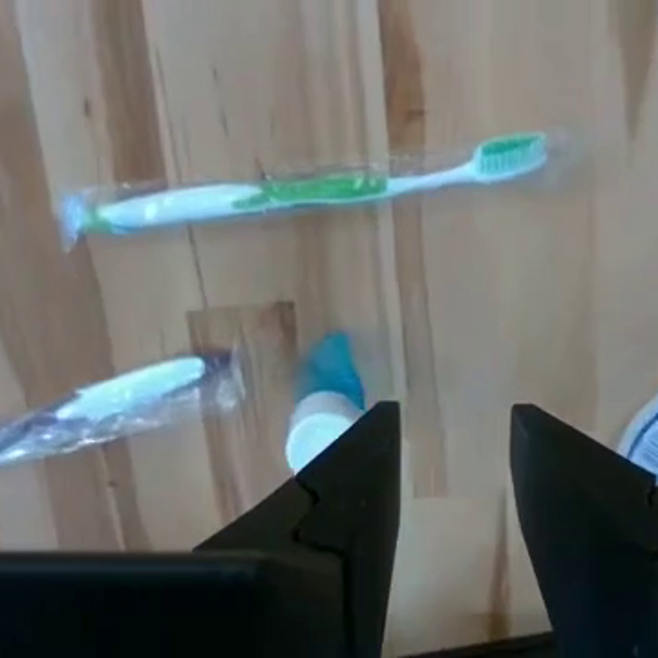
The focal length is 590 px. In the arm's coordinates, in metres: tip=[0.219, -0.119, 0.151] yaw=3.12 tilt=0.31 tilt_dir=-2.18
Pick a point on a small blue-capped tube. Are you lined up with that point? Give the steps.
Small blue-capped tube: pixel (320, 395)
Where the gripper would land: (363, 347)
Gap right in the image ≈ -0.022 m
Gap up in the image ≈ -0.007 m
Image right, in the arm's axes = (cos(yaw), sin(yaw)) = (cos(3.12), sin(3.12)) = (-1.000, 0.022)
Image up, in the arm's axes = (-sin(yaw), cos(yaw)) = (-0.022, -1.000)
Move = gap right × image right + gap up × image up = -0.022 × (-1.000, 0.022) + (-0.007) × (-0.022, -1.000) = (0.022, 0.007) m
Goal = tip + move = (0.219, -0.119) + (0.022, 0.007) = (0.241, -0.112) m
Length of the move = √(0.022² + 0.007²) = 0.023 m
Lined up (within 0.02 m)? 0.023 ≥ 0.02, so no
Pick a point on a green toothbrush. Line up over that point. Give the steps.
Green toothbrush: pixel (306, 183)
Where the gripper would land: (363, 347)
Gap right in the image ≈ -0.025 m
Gap up in the image ≈ 0.069 m
Image right, in the arm's axes = (cos(yaw), sin(yaw)) = (cos(3.12), sin(3.12)) = (-1.000, 0.022)
Image up, in the arm's axes = (-sin(yaw), cos(yaw)) = (-0.022, -1.000)
Move = gap right × image right + gap up × image up = -0.025 × (-1.000, 0.022) + 0.069 × (-0.022, -1.000) = (0.023, -0.070) m
Goal = tip + move = (0.219, -0.119) + (0.023, -0.070) = (0.242, -0.189) m
Length of the move = √(0.023² + (-0.070)²) = 0.074 m
Already lined up (within 0.02 m)? 0.074 ≥ 0.02, so no
